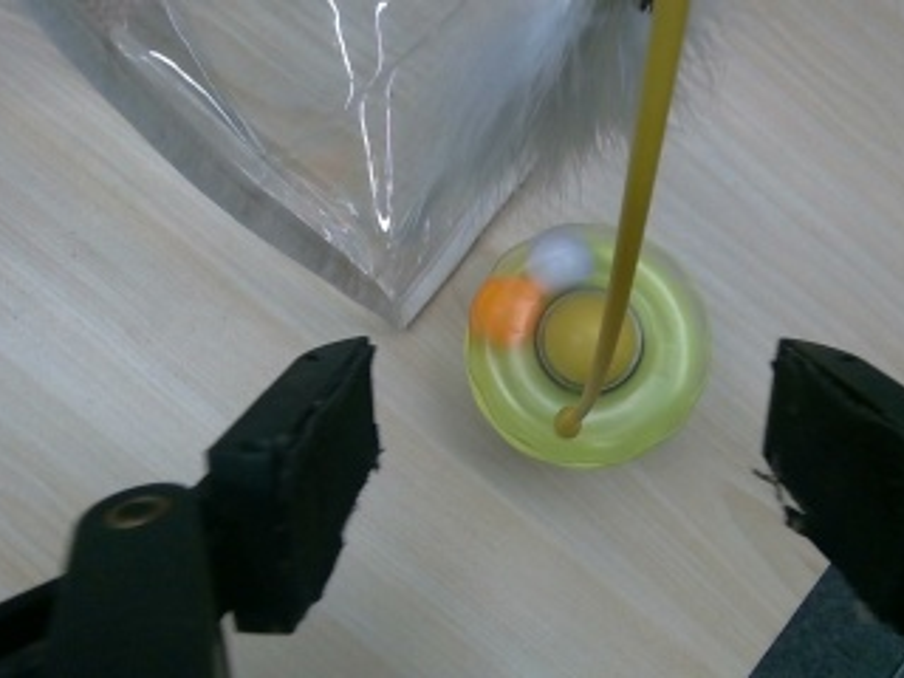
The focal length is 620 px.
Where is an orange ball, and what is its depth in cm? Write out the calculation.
Pixel: (509, 303)
Edges: (493, 344), (518, 278)
Size in the image = sqrt((518 - 493)^2 + (344 - 278)^2) = 71 px
Physical size ≈ 2.4 cm
Depth = focal length * physical size / size in the image = 620 * 2.4 / 71 = 21.0 cm
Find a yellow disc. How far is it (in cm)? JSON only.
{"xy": [566, 334], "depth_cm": 20.5}
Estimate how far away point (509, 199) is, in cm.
26.6
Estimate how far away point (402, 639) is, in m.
0.253
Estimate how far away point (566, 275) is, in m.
0.209
